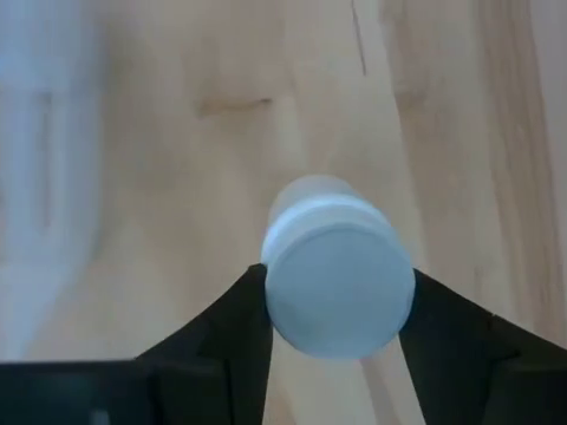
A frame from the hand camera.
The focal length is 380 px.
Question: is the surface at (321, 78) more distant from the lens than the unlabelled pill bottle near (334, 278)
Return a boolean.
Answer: True

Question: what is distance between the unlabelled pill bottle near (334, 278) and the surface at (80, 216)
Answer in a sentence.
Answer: I get 11.8 centimeters.

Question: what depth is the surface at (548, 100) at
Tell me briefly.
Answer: Estimated at 17.2 centimeters.

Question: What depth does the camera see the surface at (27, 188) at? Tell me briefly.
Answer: Somewhere near 15.3 centimeters.

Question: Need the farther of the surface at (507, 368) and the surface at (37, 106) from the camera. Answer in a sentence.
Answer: The farther one is the surface at (37, 106).

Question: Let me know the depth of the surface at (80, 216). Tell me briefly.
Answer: Approximately 15.8 centimeters.

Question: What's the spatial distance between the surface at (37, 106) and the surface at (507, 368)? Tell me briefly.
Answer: 16.8 centimeters

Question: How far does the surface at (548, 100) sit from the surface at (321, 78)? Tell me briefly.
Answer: About 10.9 centimeters apart.

